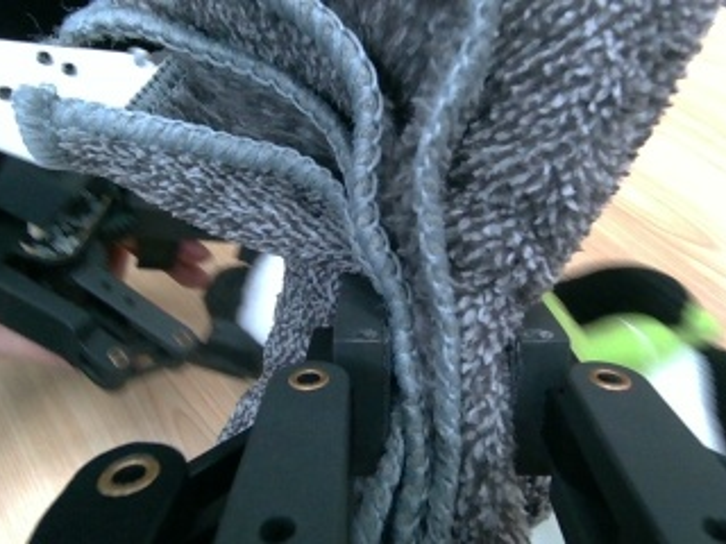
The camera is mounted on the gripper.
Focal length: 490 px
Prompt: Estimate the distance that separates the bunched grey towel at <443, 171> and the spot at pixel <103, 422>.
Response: 274 mm

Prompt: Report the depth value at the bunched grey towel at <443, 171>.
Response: 78 mm

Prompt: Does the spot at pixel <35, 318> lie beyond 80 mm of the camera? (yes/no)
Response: yes

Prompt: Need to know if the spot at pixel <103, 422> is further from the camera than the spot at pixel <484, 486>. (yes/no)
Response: yes

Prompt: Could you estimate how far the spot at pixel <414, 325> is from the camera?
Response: 82 mm

